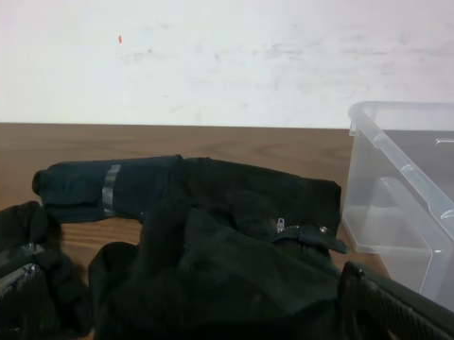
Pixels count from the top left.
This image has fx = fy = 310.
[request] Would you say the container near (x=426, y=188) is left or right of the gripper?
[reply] right
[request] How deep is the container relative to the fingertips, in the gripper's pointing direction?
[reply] approx. 9.1 cm
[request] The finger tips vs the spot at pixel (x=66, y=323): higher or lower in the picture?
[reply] higher
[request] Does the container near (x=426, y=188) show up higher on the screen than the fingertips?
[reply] yes
